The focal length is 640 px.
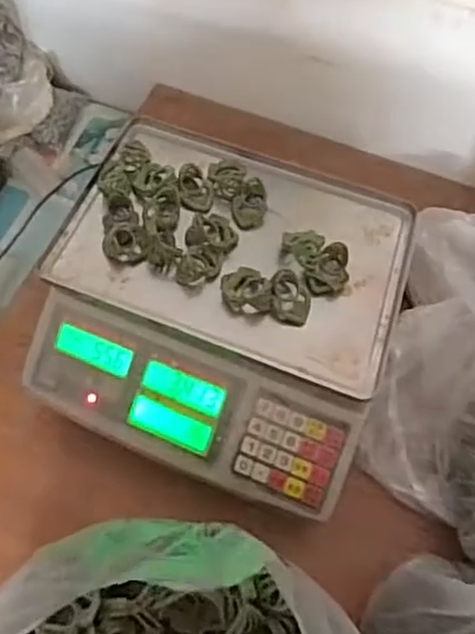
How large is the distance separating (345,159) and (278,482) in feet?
1.21

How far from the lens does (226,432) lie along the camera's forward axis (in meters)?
0.54

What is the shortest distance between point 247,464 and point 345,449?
0.250 feet

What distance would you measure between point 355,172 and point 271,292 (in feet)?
0.92

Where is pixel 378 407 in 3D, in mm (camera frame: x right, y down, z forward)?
(122, 74, 607)

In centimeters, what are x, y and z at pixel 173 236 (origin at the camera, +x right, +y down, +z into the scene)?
(-5.5, -6.9, 53.7)

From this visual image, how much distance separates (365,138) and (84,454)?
18.31 inches

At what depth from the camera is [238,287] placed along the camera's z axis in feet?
1.72

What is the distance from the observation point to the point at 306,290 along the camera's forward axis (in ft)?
1.74

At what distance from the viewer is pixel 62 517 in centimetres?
58.3

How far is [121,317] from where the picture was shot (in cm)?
53.2

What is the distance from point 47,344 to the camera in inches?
21.55

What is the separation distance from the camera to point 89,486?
594 mm

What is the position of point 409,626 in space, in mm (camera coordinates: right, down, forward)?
(112, 199, 487)

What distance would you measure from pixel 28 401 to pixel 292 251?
0.29 meters

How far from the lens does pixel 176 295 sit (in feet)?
1.77

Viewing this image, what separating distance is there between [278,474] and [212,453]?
0.05 meters

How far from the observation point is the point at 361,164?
723 mm
